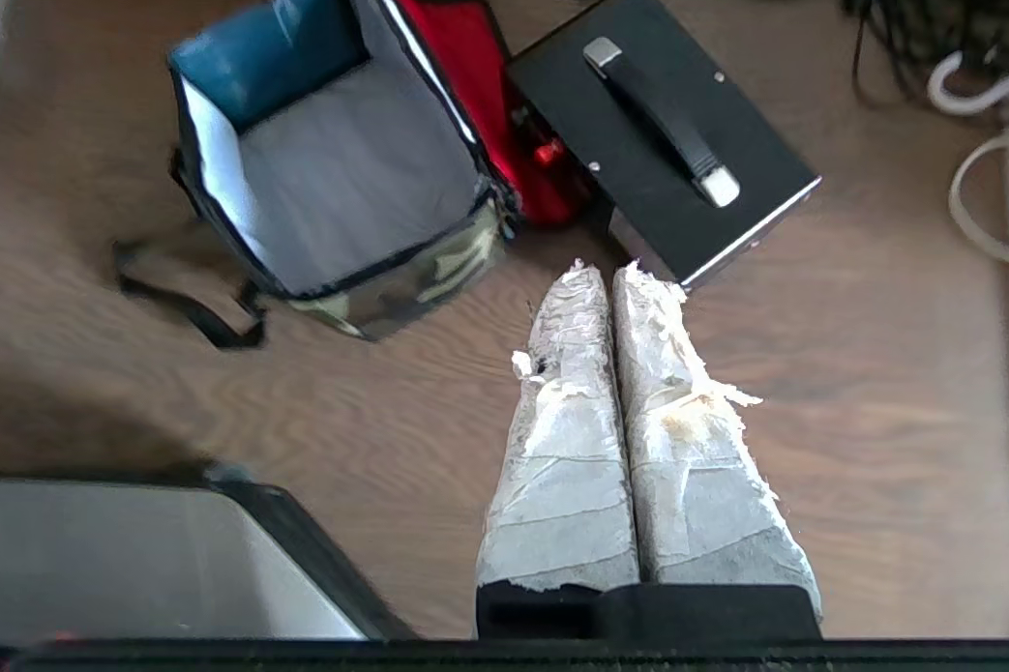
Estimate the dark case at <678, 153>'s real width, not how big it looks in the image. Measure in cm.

about 16.9 centimeters

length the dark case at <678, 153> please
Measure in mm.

about 276 millimeters

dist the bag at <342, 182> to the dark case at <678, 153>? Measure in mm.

about 386 millimeters

